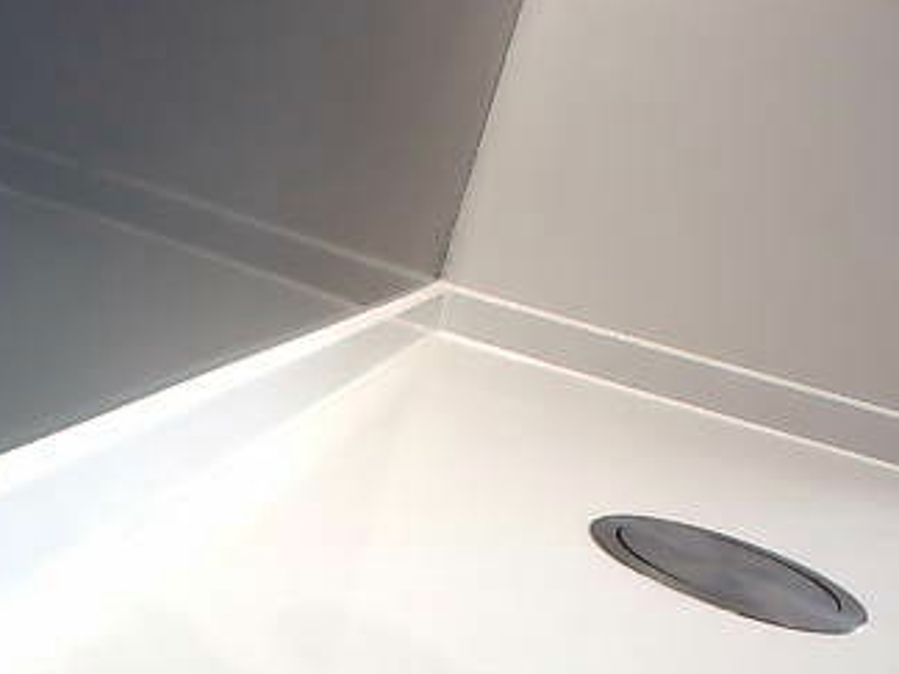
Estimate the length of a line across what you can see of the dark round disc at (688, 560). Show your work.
True size ≈ 16.7 cm
Edges: (591, 528), (867, 620)
Size in the image = √((867 − 591)² + (620 − 528)²) = 291 px
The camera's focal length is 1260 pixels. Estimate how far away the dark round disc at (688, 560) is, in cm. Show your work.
Distance from the camera = focal length × true size ÷ size in the image = 1260 × 16.7 ÷ 291 = 72.3 cm
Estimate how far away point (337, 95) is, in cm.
78.6
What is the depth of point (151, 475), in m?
0.597
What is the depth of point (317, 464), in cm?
77.9
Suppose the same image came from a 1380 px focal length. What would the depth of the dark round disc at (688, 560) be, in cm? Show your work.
Distance from the camera = focal length × true size ÷ size in the image = 1380 × 16.7 ÷ 291 = 79.2 cm
